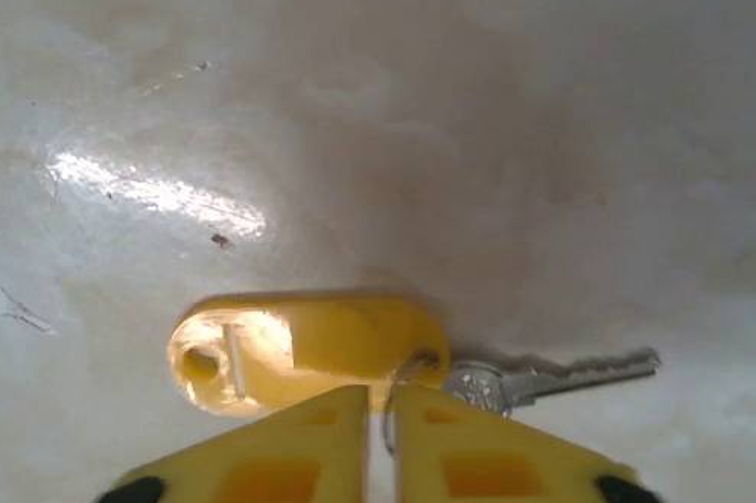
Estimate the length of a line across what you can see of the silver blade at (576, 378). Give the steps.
Physical size ≈ 2.7 cm
Edges: (506, 391), (658, 363)
Apparent size = √((658 − 506)² + (391 − 363)²) = 155 px
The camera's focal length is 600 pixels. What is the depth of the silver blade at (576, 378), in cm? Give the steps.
Depth = focal length × physical size ÷ apparent size = 600 × 2.7 ÷ 155 = 10.5 cm
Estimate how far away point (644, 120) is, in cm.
8.7
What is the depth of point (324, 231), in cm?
9.6
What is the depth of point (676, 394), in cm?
10.7
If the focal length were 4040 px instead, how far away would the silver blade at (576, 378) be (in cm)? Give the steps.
Depth = focal length × physical size ÷ apparent size = 4040 × 2.7 ÷ 155 = 70.4 cm
